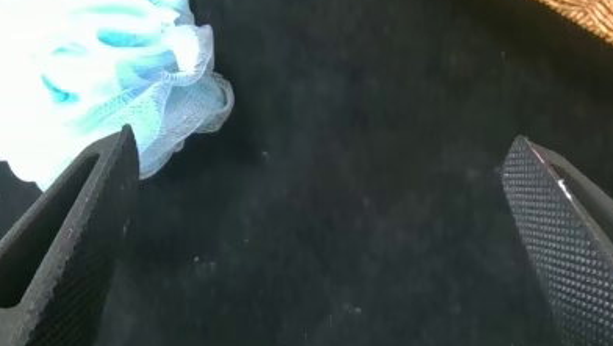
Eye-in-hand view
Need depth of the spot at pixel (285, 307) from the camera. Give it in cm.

roughly 27.2 cm

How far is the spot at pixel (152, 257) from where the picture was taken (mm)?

roughly 293 mm

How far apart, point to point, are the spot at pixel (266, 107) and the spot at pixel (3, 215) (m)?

roughly 0.189 m

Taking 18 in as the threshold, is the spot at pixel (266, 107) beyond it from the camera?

no

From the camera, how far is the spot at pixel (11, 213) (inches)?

roughly 12.4 in

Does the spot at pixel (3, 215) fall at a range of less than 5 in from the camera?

no

